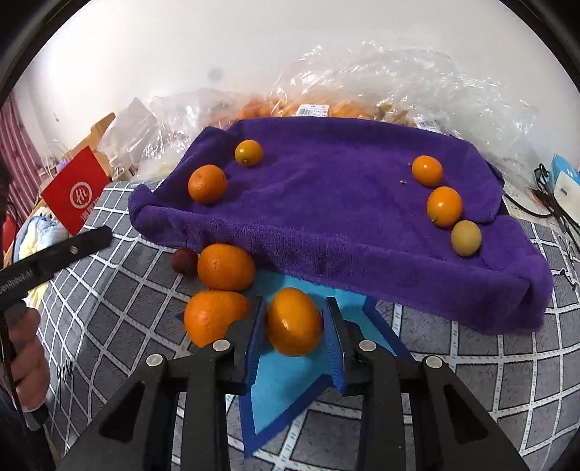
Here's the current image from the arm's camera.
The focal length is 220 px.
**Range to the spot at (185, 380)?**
about 0.061 meters

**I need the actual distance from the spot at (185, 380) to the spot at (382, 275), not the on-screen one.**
about 0.109 meters

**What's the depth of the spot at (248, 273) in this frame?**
about 0.137 meters

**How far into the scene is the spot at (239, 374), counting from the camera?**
about 0.065 meters

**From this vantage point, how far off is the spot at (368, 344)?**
about 0.077 meters

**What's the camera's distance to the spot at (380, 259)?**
about 0.113 meters

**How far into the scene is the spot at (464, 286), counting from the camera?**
about 0.098 meters

